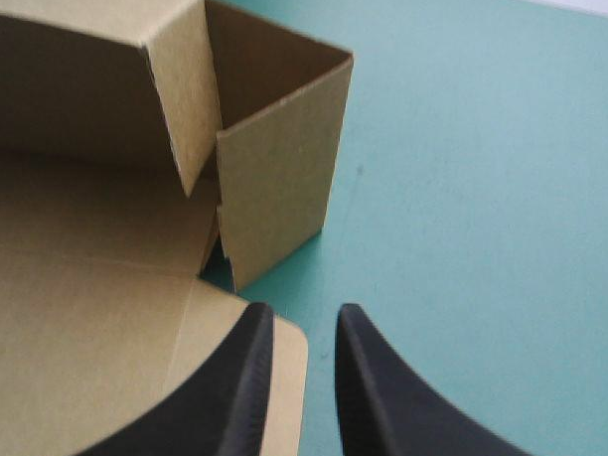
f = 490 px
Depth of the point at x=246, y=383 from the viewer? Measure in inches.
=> 3.3 inches
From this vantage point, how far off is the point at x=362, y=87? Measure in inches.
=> 21.4 inches
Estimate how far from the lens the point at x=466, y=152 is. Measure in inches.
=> 19.9 inches
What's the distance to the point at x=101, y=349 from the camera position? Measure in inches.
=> 14.2 inches
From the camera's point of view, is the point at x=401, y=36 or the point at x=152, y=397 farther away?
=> the point at x=401, y=36
